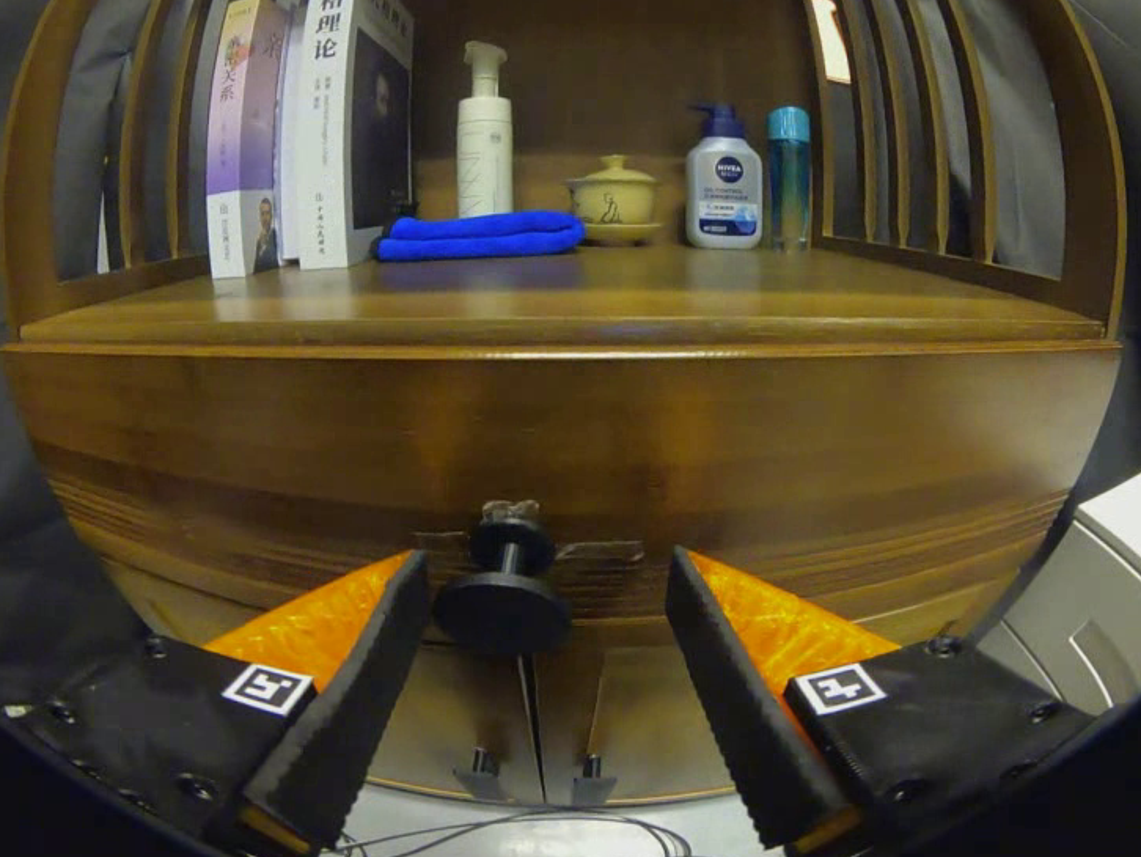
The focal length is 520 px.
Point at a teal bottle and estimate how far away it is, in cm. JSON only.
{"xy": [788, 173], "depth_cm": 37.5}
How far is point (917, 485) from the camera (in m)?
0.159
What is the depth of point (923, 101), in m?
0.249
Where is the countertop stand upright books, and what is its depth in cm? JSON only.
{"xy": [327, 126], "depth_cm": 27.5}
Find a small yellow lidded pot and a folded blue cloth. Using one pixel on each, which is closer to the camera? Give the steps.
Small yellow lidded pot: at (615, 197), depth: about 38.3 cm
Folded blue cloth: at (480, 236), depth: about 33.2 cm
Comparison: 33.2 < 38.3
Closer: folded blue cloth
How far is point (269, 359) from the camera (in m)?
0.152
